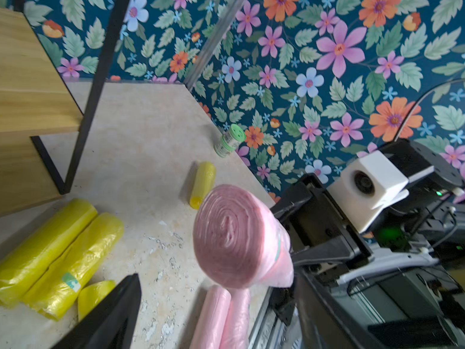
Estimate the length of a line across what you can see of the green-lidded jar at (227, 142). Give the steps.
True size ≈ 12.0 cm
Edge pixels: (217, 153), (241, 129)
Size in the image = √((241 - 217)² + (153 - 129)²) = 34 px
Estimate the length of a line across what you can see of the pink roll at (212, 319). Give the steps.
True size ≈ 4.8 cm
Edge pixels: (199, 315), (224, 323)
Size in the image = √((224 - 199)² + (323 - 315)²) = 26 px
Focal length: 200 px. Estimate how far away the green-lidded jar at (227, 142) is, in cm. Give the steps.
Distance = focal length · true size / size in the image = 200 · 12.0 / 34 = 70.6 cm
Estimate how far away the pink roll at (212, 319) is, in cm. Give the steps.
Distance = focal length · true size / size in the image = 200 · 4.8 / 26 = 36.9 cm
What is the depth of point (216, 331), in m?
0.357
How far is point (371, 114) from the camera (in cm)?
63.0
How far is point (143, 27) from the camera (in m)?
0.575
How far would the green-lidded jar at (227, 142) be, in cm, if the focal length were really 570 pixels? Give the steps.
Distance = focal length · true size / size in the image = 570 · 12.0 / 34 = 201.2 cm
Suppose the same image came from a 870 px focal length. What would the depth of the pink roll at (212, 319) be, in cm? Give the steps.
Distance = focal length · true size / size in the image = 870 · 4.8 / 26 = 160.6 cm
